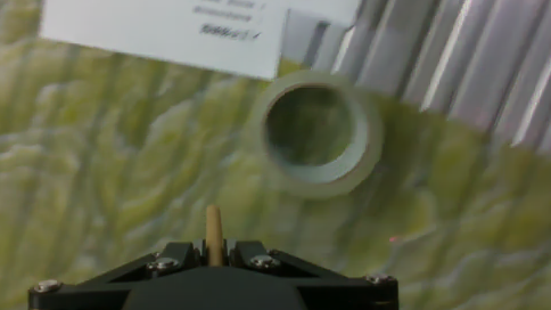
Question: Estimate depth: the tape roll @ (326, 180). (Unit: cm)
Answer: Approximately 39.5 cm.

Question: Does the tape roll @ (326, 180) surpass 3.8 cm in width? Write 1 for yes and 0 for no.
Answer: 1

